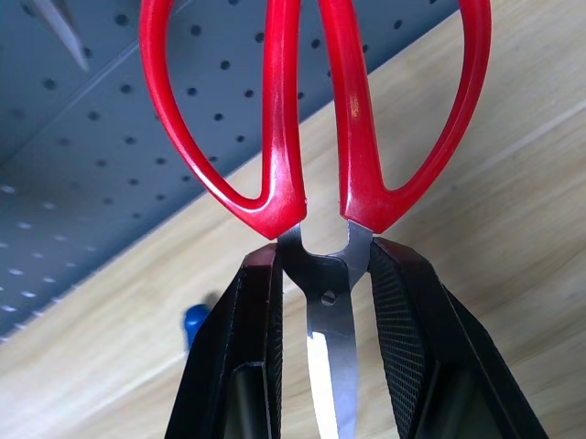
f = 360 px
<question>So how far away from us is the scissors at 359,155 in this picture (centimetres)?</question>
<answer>The depth is 8.8cm.</answer>
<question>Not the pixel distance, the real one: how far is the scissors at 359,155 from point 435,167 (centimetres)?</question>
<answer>That's roughly 2.1cm.</answer>
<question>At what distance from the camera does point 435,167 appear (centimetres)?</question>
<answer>About 9.3cm.</answer>
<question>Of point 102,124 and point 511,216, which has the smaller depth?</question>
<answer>Point 511,216 sits closer.</answer>
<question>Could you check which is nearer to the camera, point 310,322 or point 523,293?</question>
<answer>Looks like point 310,322.</answer>
